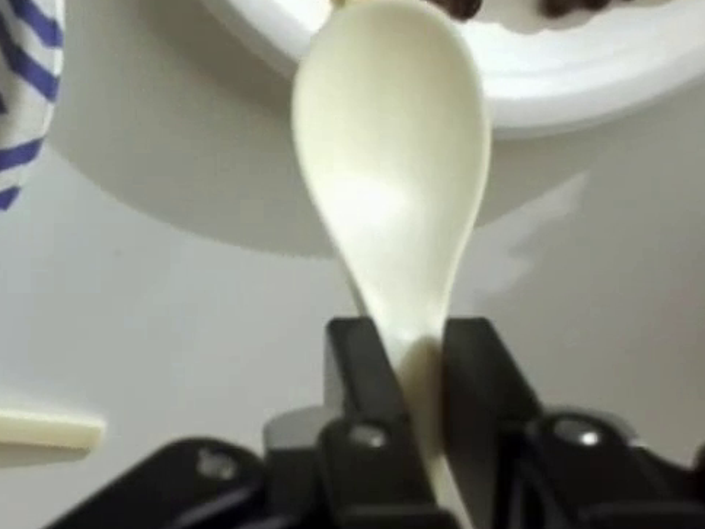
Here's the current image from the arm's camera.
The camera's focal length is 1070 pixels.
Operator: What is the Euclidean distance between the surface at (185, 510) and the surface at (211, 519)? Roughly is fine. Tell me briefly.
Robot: The estimated distance from the surface at (211, 519) to the surface at (185, 510) is 3 mm.
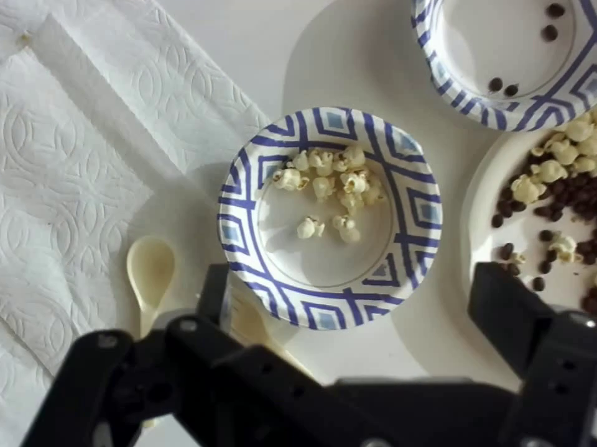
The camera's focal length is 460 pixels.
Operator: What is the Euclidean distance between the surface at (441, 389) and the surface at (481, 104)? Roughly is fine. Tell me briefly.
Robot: The estimated distance from the surface at (481, 104) to the surface at (441, 389) is 260 mm.
